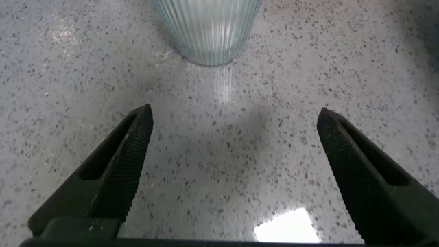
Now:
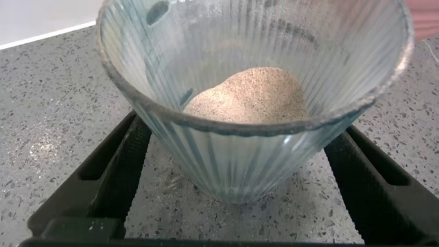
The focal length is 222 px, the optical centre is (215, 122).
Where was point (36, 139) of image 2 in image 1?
[54, 27]
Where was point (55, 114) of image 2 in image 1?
[64, 7]
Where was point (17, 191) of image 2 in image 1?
[53, 65]
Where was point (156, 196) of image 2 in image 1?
[155, 65]
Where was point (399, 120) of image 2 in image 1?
[337, 7]
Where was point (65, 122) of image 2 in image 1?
[74, 13]
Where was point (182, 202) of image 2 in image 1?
[174, 68]
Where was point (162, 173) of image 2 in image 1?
[157, 49]
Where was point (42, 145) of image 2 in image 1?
[60, 31]
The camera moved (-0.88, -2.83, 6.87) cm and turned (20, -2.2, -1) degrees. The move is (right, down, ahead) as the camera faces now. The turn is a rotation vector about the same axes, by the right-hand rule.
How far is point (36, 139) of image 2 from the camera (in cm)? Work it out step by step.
Match in image 1: (54, 27)
Lens distortion: small
Without the rotation = (54, 27) rotated by (-20, 2.2, 1) degrees = (80, 109)
Parallax in x = 80 - 36 = 44 px
Pixels from centre = 80 - 215 = -135 px
Depth = (focal length * move right - pixels from centre * move ahead) / parallax = (222 * (-0.88) - (-135) * 6.87) / 44 = (-195.36 - (-927.45)) / 44 = 732.09 / 44 = 16.6 cm
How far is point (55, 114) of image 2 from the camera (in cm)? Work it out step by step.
Match in image 1: (64, 7)
Lens distortion: small
Without the rotation = (64, 7) rotated by (-20, 2.2, 1) degrees = (92, 93)
Parallax in x = 92 - 55 = 37 px
Pixels from centre = 92 - 215 = -123 px
Depth = (focal length * move right - pixels from centre * move ahead) / parallax = (222 * (-0.88) - (-123) * 6.87) / 37 = (-195.36 - (-845.01)) / 37 = 649.65 / 37 = 17.6 cm
